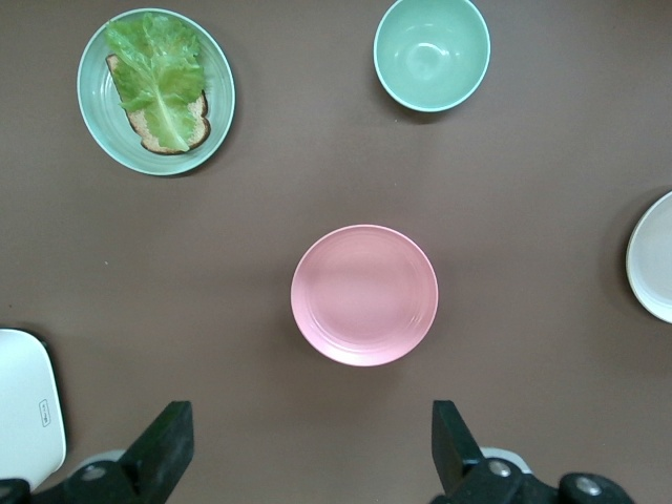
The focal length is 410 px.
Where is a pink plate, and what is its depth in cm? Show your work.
Pixel: (364, 291)
Edges: (291, 295), (437, 295)
Size in the image = 437 - 291 = 146 px
Real size: about 19.8 cm
Distance from the camera = focal length * real size / size in the image = 410 * 19.8 / 146 = 55.6 cm
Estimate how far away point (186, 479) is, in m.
0.629
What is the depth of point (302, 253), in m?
0.564
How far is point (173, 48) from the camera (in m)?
0.494
